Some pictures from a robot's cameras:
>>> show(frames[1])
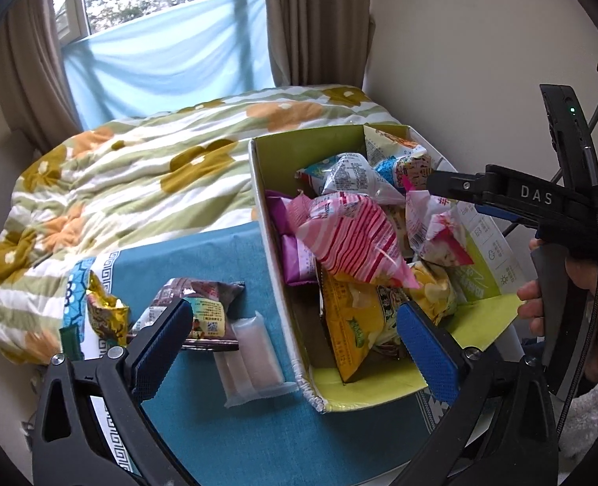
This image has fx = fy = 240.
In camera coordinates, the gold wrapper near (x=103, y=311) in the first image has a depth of 23 cm.
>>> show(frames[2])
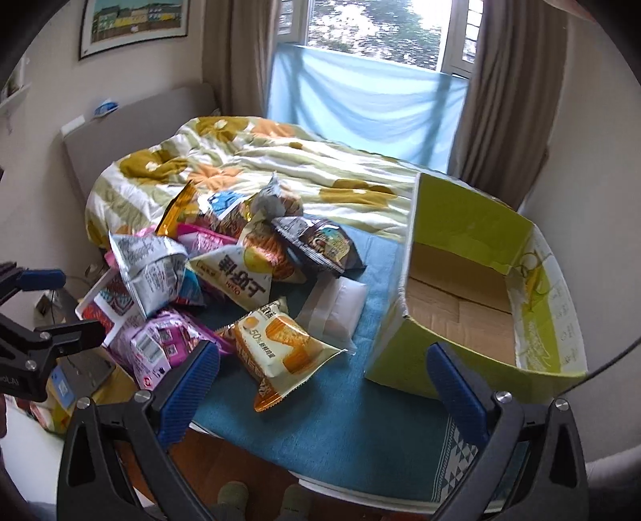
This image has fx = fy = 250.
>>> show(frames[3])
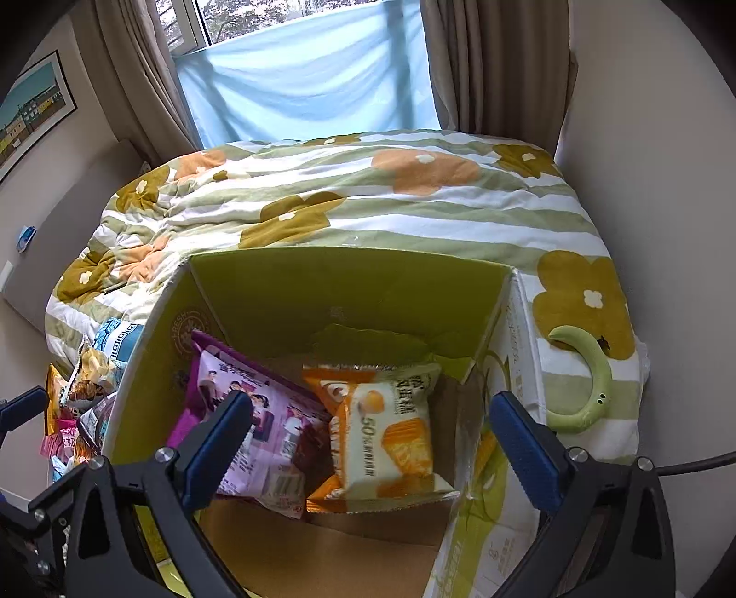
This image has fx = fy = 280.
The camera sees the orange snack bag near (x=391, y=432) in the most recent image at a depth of 18 cm.
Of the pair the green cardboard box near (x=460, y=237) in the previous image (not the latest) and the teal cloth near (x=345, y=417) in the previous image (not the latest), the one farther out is the green cardboard box.
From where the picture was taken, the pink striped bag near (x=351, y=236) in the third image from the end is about 17 cm away.
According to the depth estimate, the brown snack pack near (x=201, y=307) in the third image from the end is 22 cm from the camera.
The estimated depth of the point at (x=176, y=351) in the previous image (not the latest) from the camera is 20 cm.
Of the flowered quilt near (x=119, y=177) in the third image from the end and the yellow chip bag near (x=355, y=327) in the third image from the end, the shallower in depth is the yellow chip bag.
